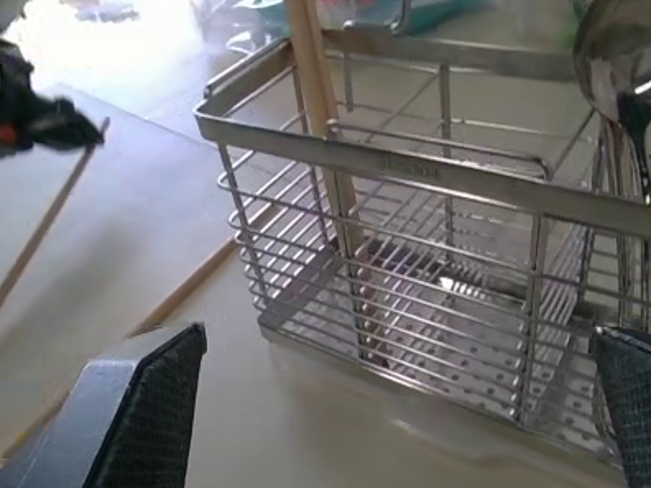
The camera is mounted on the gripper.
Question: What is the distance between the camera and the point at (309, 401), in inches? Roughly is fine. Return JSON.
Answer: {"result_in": 12}

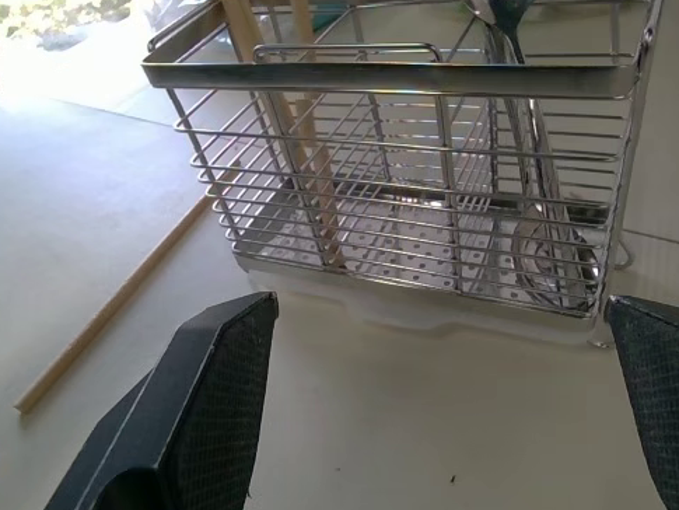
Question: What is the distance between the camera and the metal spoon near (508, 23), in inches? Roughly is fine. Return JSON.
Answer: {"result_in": 9}

